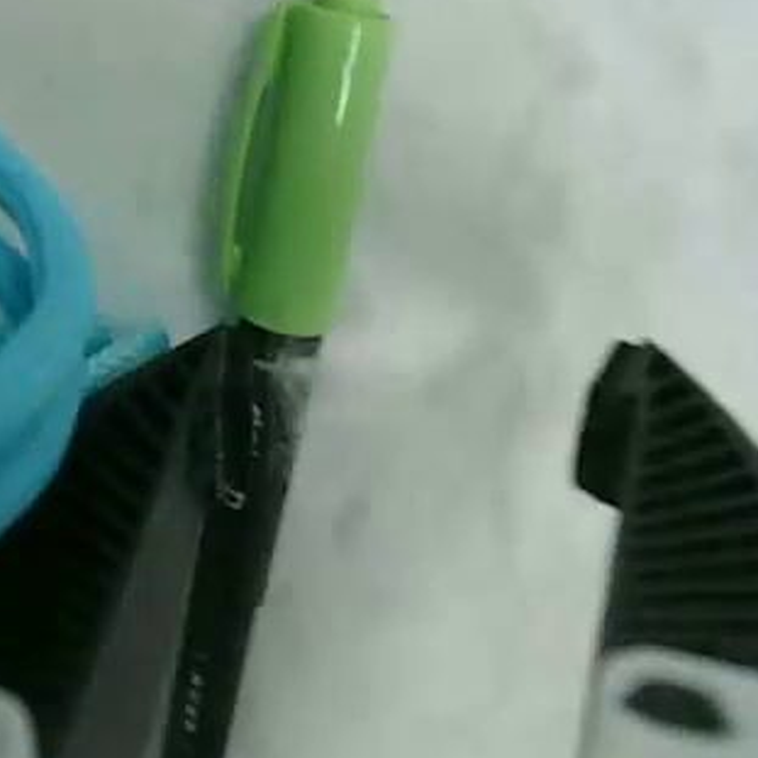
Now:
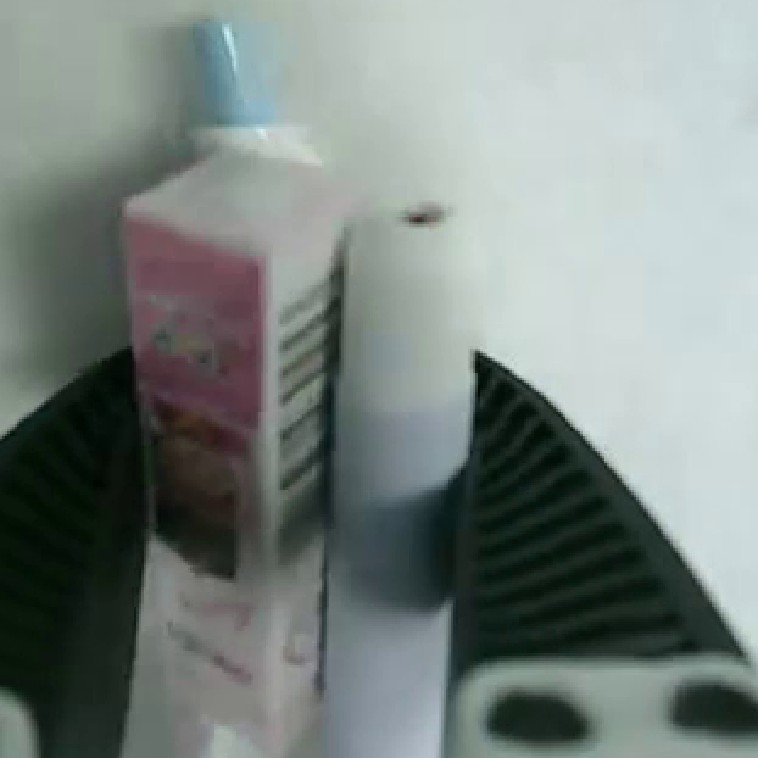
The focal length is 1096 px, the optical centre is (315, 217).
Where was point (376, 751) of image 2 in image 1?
out of view
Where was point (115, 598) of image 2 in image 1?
on the gripper
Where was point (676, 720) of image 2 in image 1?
on the gripper
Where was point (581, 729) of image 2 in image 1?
on the gripper
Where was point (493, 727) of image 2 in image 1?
on the gripper
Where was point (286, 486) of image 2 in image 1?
out of view
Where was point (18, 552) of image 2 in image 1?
on the gripper
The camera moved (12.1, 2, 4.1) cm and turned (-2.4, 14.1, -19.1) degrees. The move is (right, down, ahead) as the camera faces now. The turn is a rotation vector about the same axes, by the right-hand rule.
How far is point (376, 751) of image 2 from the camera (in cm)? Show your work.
Match in image 1: out of view, so can't triangulate
Estimated depth: about 12.4 cm
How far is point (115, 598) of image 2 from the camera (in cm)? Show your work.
Match in image 1: it moves with the camera, so can't triangulate
Estimated depth: about 10.0 cm
